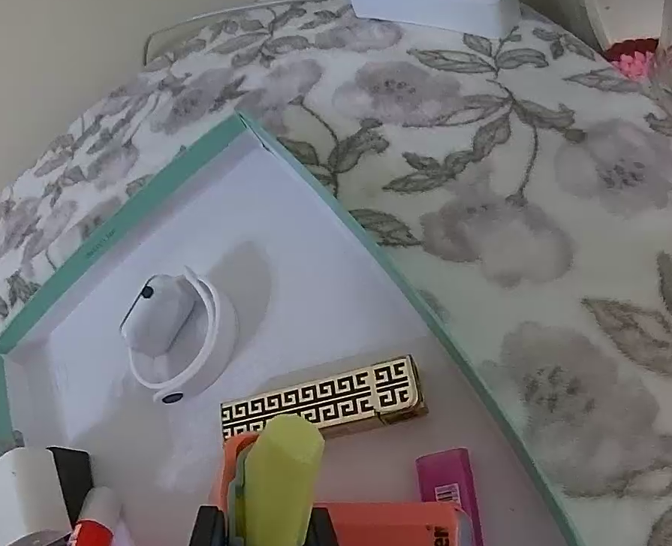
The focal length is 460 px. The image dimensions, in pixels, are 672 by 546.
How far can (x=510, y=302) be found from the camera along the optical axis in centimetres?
17.9

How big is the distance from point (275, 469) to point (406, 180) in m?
0.170

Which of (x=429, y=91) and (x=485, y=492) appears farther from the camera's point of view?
(x=429, y=91)

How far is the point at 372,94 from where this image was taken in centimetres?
26.5

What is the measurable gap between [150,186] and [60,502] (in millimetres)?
179

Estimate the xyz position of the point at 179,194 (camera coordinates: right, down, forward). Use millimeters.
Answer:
(-90, -50, 263)

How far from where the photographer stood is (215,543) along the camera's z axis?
86 millimetres

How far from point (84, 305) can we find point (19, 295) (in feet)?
0.319

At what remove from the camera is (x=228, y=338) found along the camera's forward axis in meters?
0.203

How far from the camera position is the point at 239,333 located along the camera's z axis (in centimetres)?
21.0

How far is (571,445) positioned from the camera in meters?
0.145

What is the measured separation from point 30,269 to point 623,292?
1.238 ft

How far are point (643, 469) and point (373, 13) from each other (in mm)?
320

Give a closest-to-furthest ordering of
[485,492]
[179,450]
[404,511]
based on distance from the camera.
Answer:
[404,511], [485,492], [179,450]

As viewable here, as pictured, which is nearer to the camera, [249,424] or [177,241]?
[249,424]

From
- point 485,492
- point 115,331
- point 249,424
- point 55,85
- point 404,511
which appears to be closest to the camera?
point 404,511

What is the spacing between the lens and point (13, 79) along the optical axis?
1.223 ft

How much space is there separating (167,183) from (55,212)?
15.9 centimetres

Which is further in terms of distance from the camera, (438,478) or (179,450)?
(179,450)

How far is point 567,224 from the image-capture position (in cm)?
18.7

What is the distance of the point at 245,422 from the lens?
0.556 ft

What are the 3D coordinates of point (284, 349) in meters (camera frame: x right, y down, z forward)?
(-0.022, 0.033, 0.198)

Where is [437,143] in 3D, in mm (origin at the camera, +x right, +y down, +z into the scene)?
(53, -69, 231)
